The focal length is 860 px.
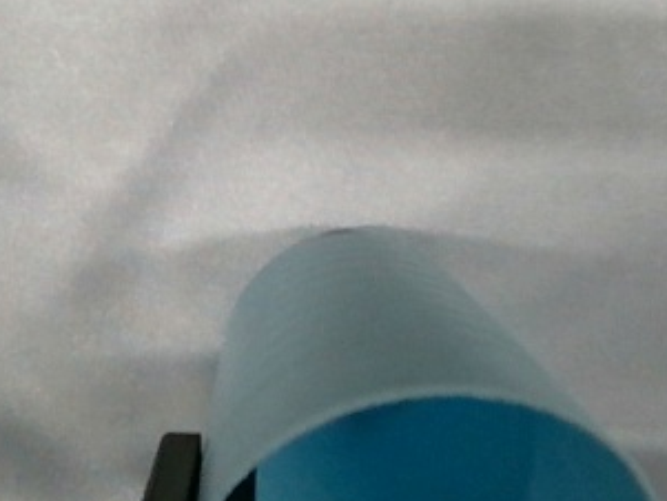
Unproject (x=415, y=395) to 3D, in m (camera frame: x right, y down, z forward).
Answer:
(0.011, 0.020, 0.121)

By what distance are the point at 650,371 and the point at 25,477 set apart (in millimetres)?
153

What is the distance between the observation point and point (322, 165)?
0.20m

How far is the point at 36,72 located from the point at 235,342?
0.07 meters

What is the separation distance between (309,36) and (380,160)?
0.108ft

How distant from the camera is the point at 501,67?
19.9cm

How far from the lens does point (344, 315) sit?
15.1 centimetres

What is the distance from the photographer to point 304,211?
0.658ft

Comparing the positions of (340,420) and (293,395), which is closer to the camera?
(293,395)

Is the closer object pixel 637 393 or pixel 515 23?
pixel 515 23

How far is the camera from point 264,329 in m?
0.17

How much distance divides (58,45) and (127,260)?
51mm

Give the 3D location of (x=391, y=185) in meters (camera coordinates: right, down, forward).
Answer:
(0.013, -0.015, 0.202)

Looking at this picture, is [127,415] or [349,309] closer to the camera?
[349,309]

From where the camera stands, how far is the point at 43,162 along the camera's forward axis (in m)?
0.19

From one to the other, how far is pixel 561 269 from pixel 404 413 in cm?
5.1

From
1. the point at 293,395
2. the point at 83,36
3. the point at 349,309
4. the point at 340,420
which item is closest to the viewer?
the point at 293,395

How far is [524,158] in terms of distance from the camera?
0.674ft

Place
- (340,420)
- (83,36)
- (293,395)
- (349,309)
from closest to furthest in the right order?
(293,395)
(349,309)
(83,36)
(340,420)

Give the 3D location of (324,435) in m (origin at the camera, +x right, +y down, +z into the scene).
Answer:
(-0.003, 0.044, 0.210)

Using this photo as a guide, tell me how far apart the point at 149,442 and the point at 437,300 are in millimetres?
82

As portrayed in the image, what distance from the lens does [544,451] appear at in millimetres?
178

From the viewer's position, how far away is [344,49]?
0.19 metres
